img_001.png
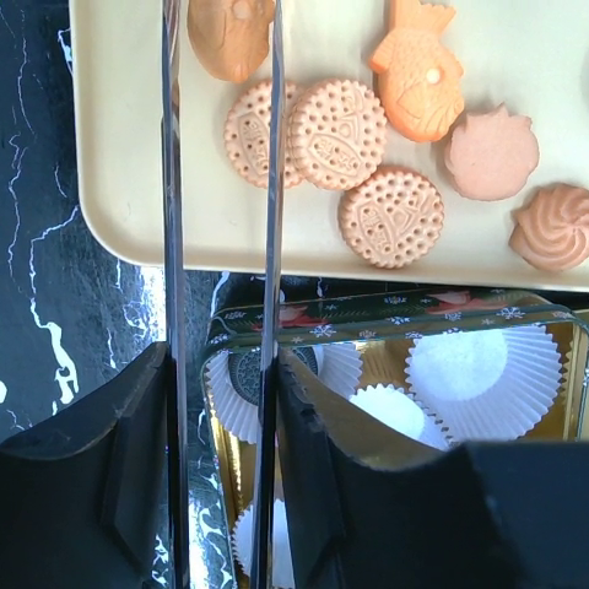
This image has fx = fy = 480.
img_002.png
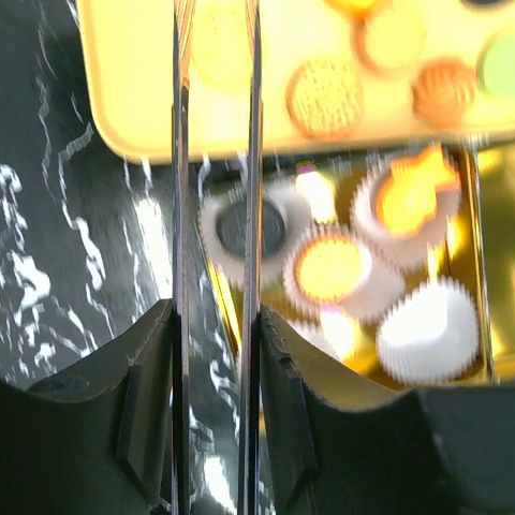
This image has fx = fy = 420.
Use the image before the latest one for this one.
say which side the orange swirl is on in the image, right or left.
Right.
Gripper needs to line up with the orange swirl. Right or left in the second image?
Right.
